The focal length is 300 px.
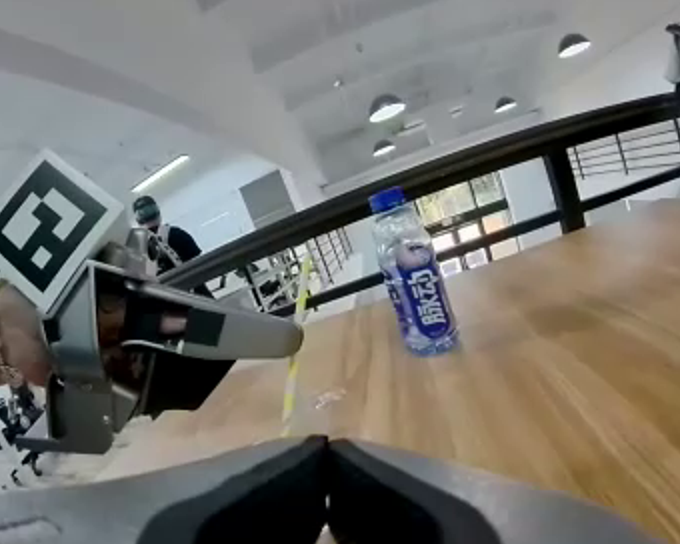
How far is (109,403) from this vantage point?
0.428 feet

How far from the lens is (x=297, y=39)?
3578 mm

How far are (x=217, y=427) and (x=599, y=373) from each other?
45.4 cm

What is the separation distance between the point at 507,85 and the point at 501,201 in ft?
8.262

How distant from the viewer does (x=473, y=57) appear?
5018 millimetres

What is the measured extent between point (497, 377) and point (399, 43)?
555.6cm

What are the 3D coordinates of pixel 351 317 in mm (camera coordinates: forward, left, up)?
(645, -24, -97)

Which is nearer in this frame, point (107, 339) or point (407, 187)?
point (107, 339)

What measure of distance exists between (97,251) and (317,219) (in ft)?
2.173

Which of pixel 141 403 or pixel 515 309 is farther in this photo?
pixel 515 309

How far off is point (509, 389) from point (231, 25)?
427.9cm

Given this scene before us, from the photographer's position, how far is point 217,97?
8.155 ft

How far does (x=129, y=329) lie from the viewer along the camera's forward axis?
0.137m

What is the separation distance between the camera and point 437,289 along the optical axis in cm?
34.8

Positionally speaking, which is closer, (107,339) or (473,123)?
(107,339)

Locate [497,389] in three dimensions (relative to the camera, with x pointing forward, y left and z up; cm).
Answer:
(25.8, -15.0, -10.9)

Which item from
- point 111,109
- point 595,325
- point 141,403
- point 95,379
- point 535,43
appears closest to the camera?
point 95,379

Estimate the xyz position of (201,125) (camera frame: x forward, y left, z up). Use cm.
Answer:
(229.9, 116.1, 126.5)

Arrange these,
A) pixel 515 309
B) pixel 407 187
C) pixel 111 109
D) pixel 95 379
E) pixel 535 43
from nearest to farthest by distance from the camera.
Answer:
pixel 95 379, pixel 515 309, pixel 407 187, pixel 111 109, pixel 535 43

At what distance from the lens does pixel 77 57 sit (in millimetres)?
977

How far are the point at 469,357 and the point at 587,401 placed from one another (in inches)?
5.74

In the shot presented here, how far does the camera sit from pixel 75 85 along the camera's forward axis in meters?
1.121

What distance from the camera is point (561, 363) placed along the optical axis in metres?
0.252
